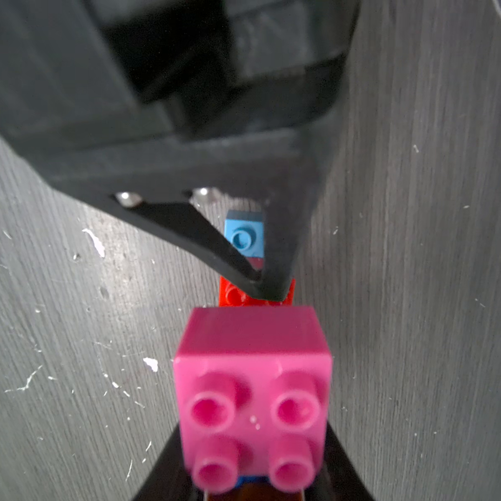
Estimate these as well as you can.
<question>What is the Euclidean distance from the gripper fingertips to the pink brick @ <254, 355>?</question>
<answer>about 5.0 cm</answer>
